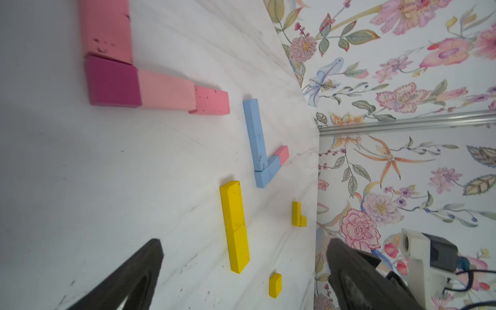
Does the pink angle @ <150, 88> lie left or right of the jaws? Use a full sentence.
Answer:
In this image, the pink angle @ <150, 88> sits on the gripper's left.
How far vertically does the magenta block @ <112, 83> sit from the gripper's forward line, in the gripper's own frame? Use a full sentence.
Answer:
In the gripper's frame, the magenta block @ <112, 83> sits relative to its pointing line, up or down, at 72 mm up.
The pink angle @ <150, 88> — depth? Use a full sentence.
Answer:
In this image, the depth of the pink angle @ <150, 88> is roughly 151 mm.
Where's the magenta block @ <112, 83> relative to the claw, left or right? Use a full sentence.
Answer:
For alignment with the magenta block @ <112, 83>, the direction of travel is left.
With 52 mm more along my pointing direction, would I still be short of the magenta block @ <112, 83>?
Answer:
yes
